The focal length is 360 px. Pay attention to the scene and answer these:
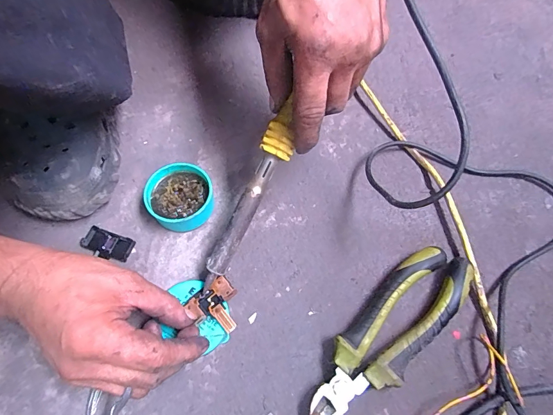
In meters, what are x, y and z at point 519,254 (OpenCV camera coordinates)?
(0.224, 0.044, 0.334)

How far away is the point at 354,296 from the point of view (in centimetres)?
31.8

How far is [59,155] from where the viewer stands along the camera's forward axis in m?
0.315

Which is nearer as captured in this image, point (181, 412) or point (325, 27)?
point (325, 27)

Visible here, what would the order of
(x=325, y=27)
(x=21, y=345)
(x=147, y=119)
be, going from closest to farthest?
1. (x=325, y=27)
2. (x=21, y=345)
3. (x=147, y=119)

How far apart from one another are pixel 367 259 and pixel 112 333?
0.712ft

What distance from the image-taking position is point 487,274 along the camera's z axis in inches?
12.88

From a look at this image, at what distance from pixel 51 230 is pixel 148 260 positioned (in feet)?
0.335

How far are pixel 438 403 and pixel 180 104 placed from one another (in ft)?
1.246

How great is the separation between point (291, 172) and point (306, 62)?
0.478 ft

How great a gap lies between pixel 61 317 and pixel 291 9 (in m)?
0.240

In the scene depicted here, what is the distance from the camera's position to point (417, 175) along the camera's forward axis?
0.372 meters

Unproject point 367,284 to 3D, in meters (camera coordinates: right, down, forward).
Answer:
(0.081, 0.069, 0.322)

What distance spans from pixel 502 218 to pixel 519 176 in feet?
0.169

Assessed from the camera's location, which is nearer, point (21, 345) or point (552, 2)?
point (21, 345)

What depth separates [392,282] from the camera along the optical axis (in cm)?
30.5

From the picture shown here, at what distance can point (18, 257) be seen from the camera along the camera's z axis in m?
0.240

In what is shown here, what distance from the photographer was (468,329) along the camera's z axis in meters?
0.307

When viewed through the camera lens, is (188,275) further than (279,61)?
Yes

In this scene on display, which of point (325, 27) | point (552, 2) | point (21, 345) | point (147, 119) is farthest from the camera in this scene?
point (552, 2)

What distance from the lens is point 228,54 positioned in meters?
0.441

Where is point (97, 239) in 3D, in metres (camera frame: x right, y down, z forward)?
(-0.168, 0.031, 0.338)

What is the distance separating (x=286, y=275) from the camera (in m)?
0.327
